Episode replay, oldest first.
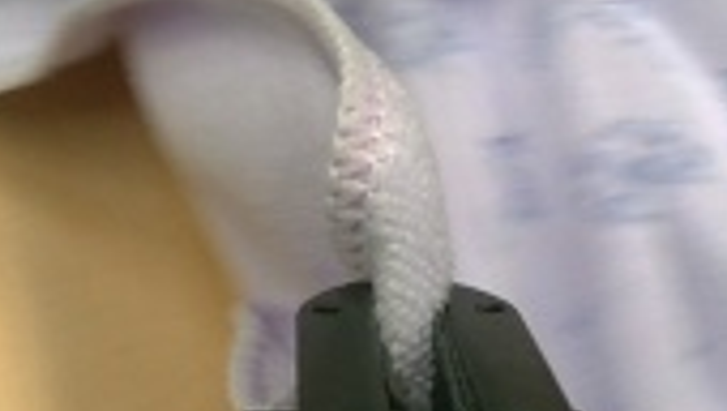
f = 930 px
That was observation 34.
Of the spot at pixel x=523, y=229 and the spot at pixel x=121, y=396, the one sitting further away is the spot at pixel x=523, y=229.
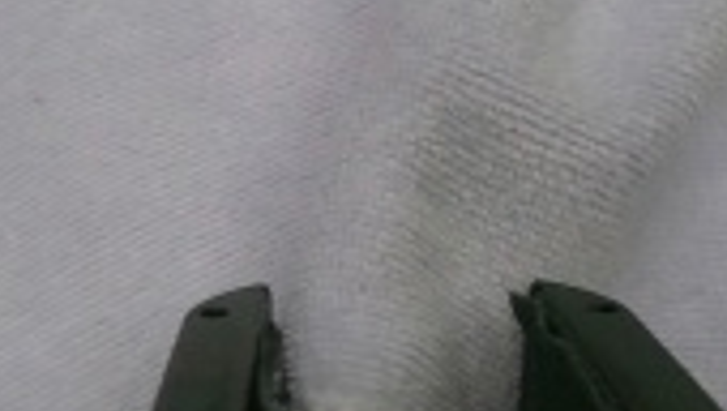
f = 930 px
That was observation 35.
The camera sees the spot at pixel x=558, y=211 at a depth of 13.0 cm.
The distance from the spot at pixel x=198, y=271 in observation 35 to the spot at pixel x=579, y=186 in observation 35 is 5.5 cm.
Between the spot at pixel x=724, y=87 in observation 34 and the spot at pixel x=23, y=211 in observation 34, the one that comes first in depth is the spot at pixel x=23, y=211 in observation 34.
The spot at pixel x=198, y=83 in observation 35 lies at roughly 15.7 cm from the camera.
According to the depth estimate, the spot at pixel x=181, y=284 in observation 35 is 13.1 cm from the camera.
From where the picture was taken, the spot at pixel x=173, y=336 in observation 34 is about 18.9 cm away.
